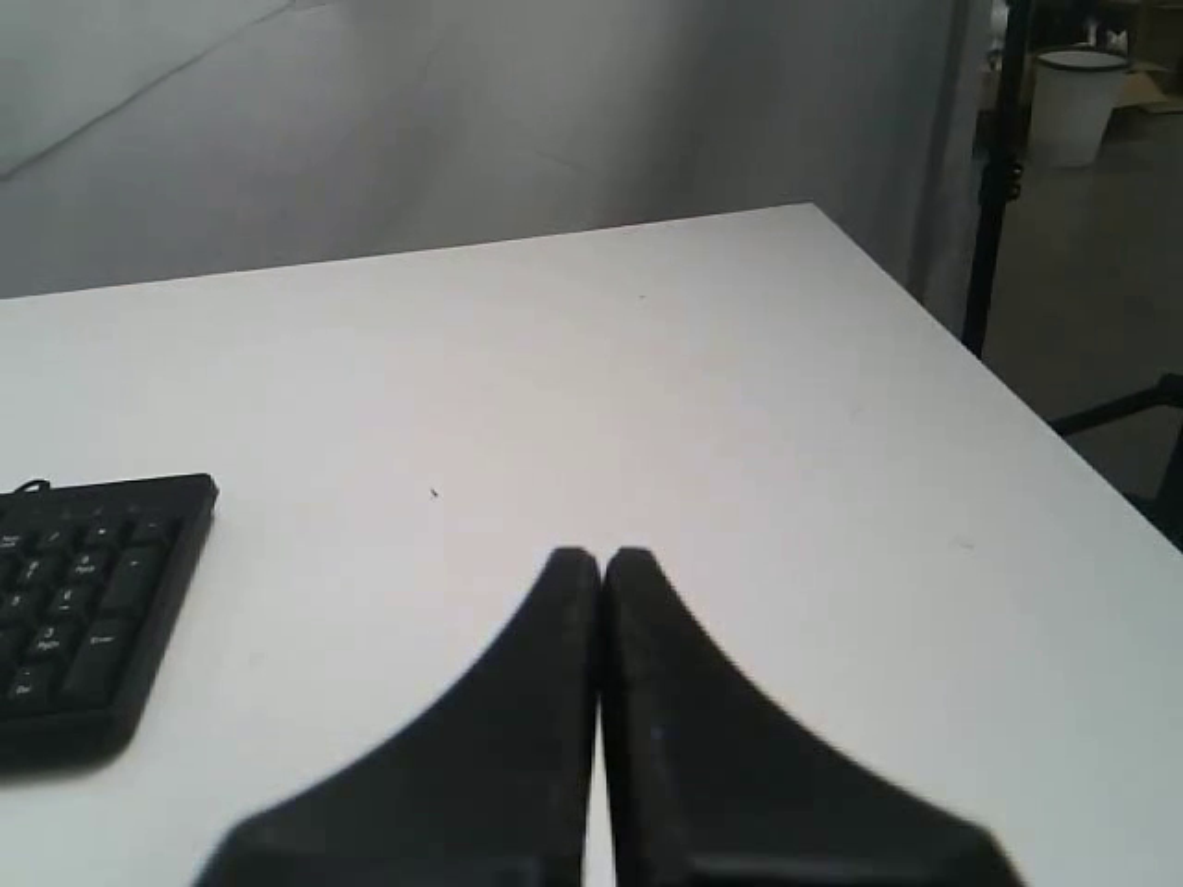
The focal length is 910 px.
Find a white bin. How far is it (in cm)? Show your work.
Location: (1076, 102)
Endpoints: (1073, 166), (1084, 47)
Size in the image = sqrt((1084 - 1073)^2 + (166 - 47)^2) = 120 px
Actual size: about 36.6 cm
Distance = focal length * actual size / size in the image = 910 * 36.6 / 120 = 277.6 cm
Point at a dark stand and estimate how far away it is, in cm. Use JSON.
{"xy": [989, 167], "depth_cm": 89.8}
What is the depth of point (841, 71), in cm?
78.6
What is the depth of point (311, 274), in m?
0.628
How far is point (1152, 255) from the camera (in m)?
2.242
